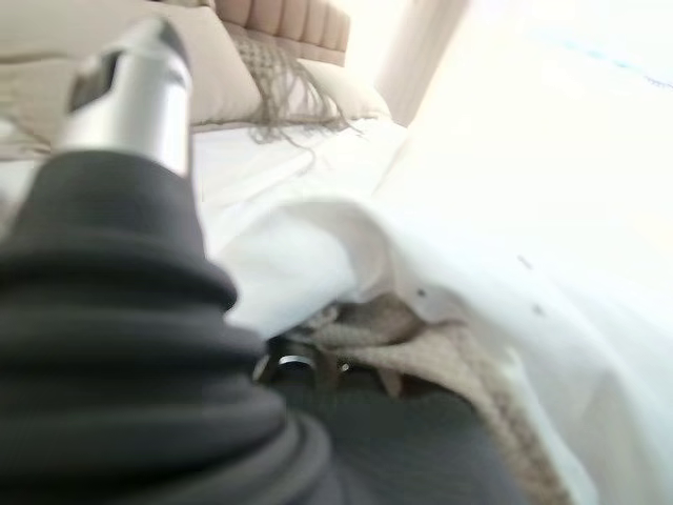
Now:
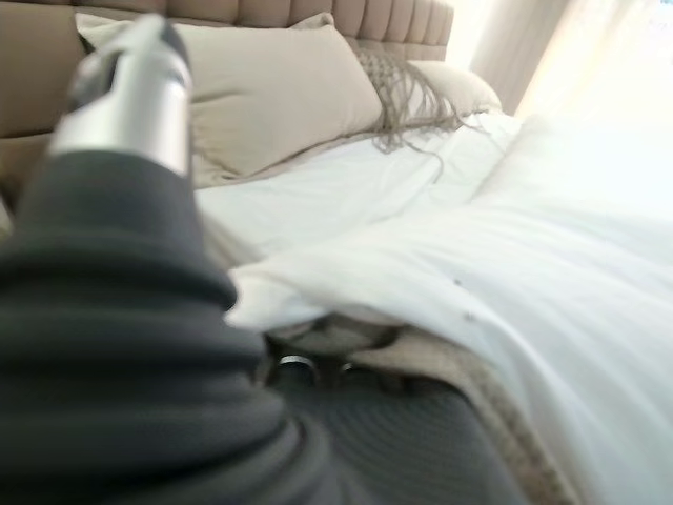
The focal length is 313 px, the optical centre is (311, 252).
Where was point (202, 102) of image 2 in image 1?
[21, 64]
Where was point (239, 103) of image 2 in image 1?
[67, 68]
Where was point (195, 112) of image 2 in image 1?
[12, 74]
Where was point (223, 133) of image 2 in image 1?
[45, 100]
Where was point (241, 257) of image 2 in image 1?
hidden
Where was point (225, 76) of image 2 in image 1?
[52, 37]
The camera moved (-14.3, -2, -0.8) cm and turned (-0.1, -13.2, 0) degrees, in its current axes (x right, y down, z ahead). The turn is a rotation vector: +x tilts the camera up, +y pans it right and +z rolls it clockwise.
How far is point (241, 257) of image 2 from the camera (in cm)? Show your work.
In image 1: hidden, so can't triangulate
Depth by eye ≈ 52.5 cm
